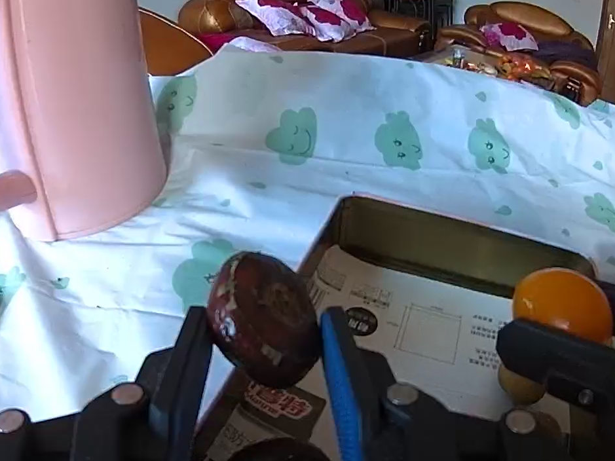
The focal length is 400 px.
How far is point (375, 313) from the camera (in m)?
0.200
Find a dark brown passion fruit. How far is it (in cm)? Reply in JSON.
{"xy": [264, 319], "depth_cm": 10.7}
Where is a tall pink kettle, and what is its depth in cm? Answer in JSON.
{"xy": [48, 71], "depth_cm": 20.0}
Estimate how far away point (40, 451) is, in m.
0.062
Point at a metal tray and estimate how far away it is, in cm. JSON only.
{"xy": [447, 228], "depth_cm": 19.8}
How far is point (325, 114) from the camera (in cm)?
34.8
